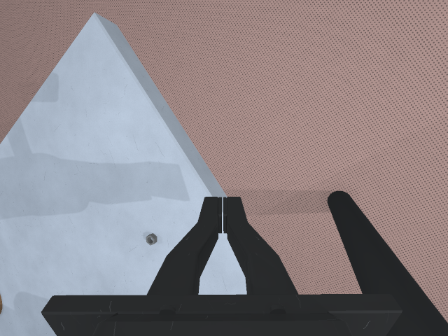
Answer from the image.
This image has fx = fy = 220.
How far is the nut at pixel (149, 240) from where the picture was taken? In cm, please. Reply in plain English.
Close to 21.7cm.
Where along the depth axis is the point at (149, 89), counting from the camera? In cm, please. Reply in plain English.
Roughly 20.4cm.
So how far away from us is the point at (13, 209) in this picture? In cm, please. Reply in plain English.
28.9cm or so.
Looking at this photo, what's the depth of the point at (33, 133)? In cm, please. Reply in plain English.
About 25.0cm from the camera.
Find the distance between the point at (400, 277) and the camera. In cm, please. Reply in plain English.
The point at (400, 277) sits about 36.2cm away.
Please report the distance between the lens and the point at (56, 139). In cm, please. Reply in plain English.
The camera is 23.9cm from the point at (56, 139).
